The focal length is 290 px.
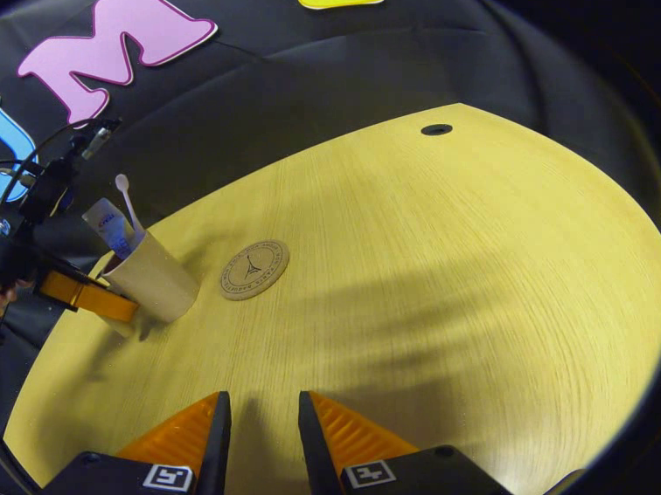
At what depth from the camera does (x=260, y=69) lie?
0.37 metres

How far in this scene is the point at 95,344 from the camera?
305mm

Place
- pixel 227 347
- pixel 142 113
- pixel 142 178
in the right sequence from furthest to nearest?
pixel 142 178 → pixel 142 113 → pixel 227 347

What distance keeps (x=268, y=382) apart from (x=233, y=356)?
0.162 ft

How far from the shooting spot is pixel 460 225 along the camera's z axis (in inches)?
9.01

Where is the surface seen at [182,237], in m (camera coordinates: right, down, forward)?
(-0.258, -0.024, 0.445)

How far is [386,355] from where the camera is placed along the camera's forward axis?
0.552 feet

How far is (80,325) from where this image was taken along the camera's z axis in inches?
15.07

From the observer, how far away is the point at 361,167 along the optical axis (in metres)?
0.37

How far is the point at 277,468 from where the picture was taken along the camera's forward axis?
0.397ft

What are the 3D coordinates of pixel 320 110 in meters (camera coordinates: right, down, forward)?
(0.000, -0.279, 0.452)

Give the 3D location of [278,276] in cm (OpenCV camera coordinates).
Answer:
(-5.0, 3.2, 26.8)

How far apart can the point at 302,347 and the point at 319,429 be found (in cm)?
9.7

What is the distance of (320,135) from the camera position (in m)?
0.49

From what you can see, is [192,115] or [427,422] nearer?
[427,422]

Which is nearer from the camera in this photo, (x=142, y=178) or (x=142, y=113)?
(x=142, y=113)

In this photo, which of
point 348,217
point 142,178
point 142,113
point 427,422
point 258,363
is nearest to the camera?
point 427,422

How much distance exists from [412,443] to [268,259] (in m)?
0.24

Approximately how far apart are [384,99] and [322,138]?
0.15 m

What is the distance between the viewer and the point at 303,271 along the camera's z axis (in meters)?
0.26

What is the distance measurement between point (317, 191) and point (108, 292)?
294mm

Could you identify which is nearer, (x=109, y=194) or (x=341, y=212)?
(x=341, y=212)

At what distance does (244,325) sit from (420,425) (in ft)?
0.58
